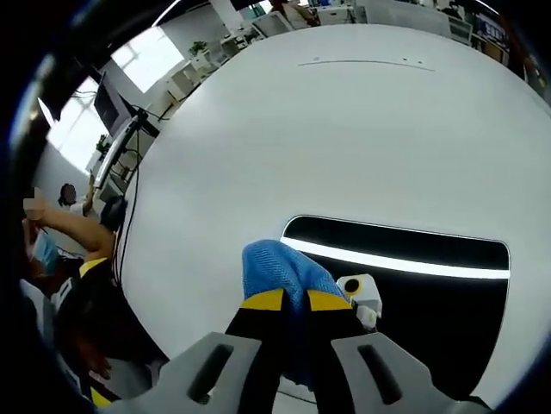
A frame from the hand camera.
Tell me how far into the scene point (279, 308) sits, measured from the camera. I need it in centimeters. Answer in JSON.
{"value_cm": 8.3}

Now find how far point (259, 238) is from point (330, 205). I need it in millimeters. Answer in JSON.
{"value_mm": 72}

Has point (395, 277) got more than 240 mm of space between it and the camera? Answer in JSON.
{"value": false}

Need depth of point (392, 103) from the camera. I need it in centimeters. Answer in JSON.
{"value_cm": 18.6}

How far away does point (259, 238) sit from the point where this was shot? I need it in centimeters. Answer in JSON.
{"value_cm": 16.9}

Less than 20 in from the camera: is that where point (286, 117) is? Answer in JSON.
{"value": true}

